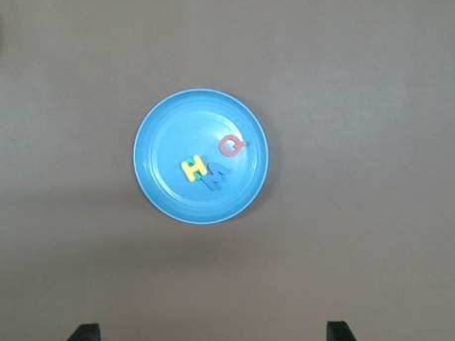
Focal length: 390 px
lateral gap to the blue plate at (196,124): Left by 50 millimetres.
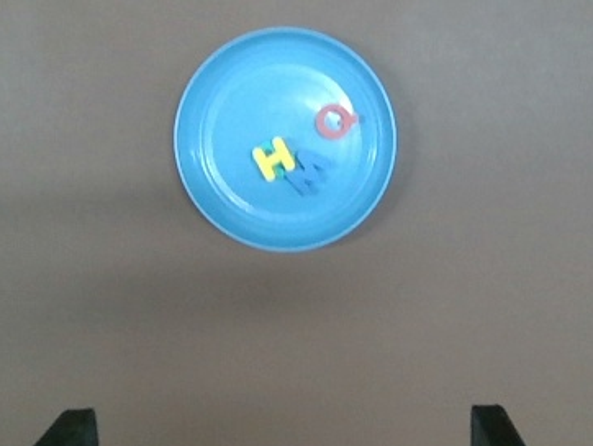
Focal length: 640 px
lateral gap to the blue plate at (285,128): Left by 24 millimetres.
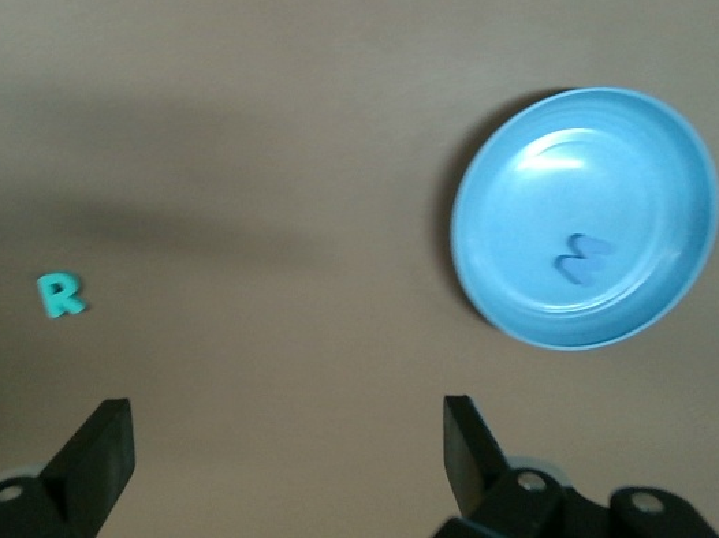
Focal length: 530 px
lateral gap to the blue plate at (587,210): Right by 214 millimetres.
